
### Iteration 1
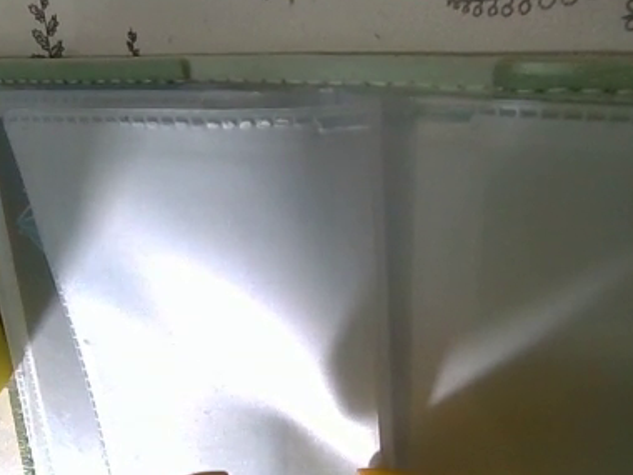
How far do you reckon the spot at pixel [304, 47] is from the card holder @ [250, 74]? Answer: 0.9 cm
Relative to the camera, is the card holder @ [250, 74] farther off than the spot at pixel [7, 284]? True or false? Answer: false
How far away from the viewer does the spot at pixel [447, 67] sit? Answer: 7.7 cm
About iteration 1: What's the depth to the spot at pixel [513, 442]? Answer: 8.6 cm

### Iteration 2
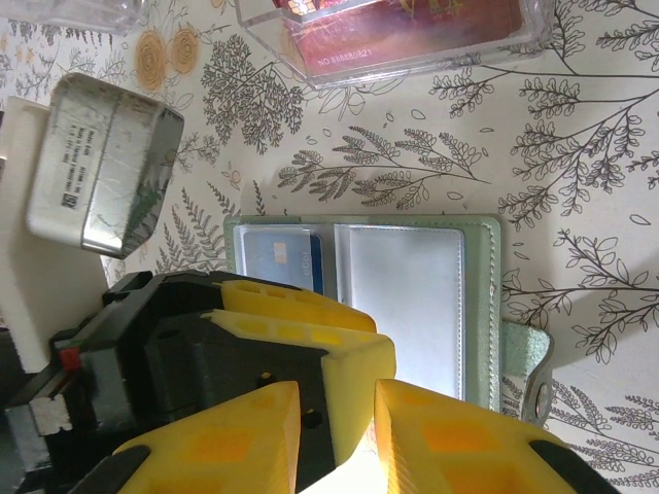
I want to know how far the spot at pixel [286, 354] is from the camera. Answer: 10.8 cm
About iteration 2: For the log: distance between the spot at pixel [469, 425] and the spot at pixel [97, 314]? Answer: 12.7 cm
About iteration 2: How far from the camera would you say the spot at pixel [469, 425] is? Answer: 7.0 cm

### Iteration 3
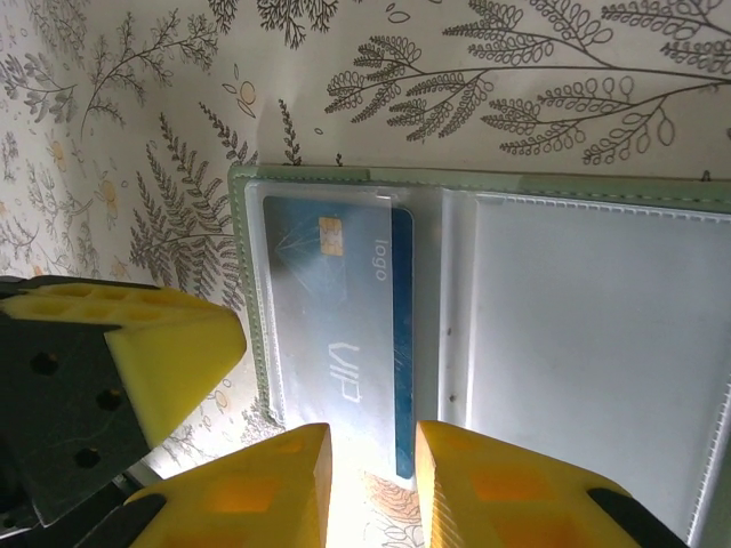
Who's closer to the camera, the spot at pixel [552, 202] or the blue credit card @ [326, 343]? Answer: the spot at pixel [552, 202]
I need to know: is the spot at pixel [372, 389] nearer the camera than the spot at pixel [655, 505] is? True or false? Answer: false
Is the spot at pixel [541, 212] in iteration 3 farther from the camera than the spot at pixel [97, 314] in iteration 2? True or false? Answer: false
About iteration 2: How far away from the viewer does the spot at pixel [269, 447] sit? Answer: 6.3 cm

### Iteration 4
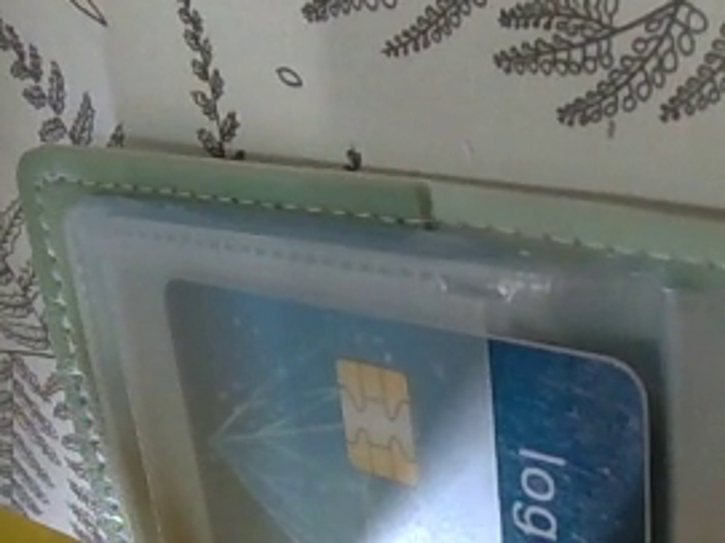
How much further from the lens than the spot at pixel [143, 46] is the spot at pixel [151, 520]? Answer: 2.1 cm
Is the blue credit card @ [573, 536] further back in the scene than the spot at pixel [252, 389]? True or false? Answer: false

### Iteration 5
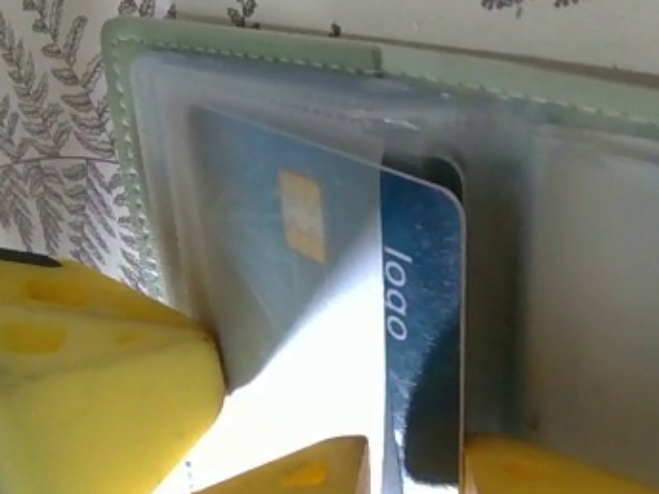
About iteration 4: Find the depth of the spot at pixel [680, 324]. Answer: 7.8 cm
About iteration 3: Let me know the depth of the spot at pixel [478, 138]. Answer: 10.6 cm
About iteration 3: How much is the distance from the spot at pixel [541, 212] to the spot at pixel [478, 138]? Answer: 2.5 cm
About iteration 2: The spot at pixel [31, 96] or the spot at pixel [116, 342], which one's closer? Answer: the spot at pixel [116, 342]
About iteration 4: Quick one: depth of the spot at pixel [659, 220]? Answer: 7.9 cm
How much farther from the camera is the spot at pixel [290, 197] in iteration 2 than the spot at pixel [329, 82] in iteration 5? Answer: 11.4 cm
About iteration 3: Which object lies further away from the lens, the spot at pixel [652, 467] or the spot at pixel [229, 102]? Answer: the spot at pixel [229, 102]
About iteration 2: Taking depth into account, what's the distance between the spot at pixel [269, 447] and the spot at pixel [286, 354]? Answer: 4.5 cm
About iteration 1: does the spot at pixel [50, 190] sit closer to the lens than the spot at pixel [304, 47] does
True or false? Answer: false
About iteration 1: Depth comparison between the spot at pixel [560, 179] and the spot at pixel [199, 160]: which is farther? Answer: the spot at pixel [199, 160]
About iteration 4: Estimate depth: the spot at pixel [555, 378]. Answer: 8.5 cm
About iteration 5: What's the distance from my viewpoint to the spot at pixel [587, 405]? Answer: 9.1 cm
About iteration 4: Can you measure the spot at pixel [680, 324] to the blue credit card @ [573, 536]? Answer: 2.2 cm
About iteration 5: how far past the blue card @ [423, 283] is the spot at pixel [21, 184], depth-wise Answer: 10.0 cm
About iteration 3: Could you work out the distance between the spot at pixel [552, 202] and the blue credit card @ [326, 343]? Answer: 8.1 cm
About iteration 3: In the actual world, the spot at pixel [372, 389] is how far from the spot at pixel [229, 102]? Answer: 11.0 cm
